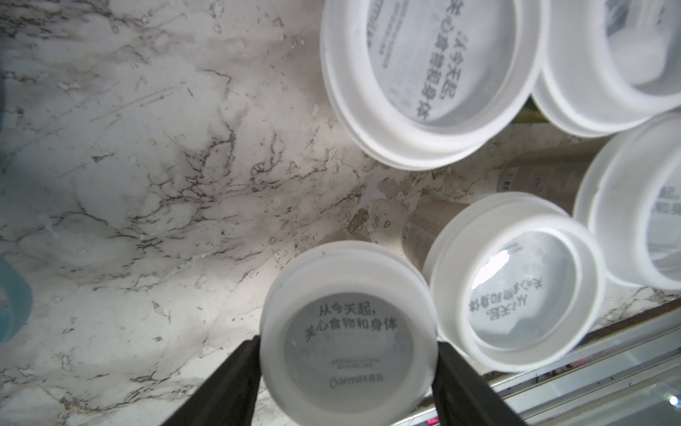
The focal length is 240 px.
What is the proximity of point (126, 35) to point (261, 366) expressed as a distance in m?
0.163

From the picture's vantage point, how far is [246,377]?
8.0 centimetres

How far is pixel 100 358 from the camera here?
15.4 cm

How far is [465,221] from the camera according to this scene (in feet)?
0.271

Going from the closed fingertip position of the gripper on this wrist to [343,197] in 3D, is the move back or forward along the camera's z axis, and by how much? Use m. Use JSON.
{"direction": "forward", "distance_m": 0.057}

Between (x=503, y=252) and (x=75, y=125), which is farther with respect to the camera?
(x=75, y=125)

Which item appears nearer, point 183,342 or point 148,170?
point 148,170

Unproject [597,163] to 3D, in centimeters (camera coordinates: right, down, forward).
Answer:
(10.1, -2.0, 9.5)

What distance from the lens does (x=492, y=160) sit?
159mm

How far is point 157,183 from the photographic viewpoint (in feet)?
0.449

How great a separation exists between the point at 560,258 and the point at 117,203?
21.5cm

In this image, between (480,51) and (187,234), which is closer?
(480,51)

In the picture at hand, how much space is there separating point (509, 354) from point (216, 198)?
160 millimetres

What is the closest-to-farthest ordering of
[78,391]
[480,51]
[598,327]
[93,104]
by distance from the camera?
[480,51] → [93,104] → [78,391] → [598,327]

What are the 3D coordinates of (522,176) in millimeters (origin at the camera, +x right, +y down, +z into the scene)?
(104, -22, 139)

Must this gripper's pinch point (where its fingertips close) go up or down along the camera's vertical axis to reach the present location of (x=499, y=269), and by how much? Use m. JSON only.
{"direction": "up", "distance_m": 0.033}

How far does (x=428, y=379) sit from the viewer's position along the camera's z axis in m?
0.081

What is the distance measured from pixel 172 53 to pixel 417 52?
12.9 cm

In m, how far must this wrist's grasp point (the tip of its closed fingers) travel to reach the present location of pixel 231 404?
0.041

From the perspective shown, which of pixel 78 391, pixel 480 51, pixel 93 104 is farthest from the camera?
pixel 78 391

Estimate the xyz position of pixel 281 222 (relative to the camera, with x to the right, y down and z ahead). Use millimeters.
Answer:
(-39, 3, 151)

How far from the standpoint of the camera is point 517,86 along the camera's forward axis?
0.239ft

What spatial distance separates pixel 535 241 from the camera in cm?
8.3

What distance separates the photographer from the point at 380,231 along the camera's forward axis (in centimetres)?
16.0

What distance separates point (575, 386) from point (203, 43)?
14.48 inches

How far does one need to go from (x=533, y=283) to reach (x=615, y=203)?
0.142ft

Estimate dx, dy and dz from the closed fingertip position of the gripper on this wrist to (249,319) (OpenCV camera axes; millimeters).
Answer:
(-64, 14, 66)
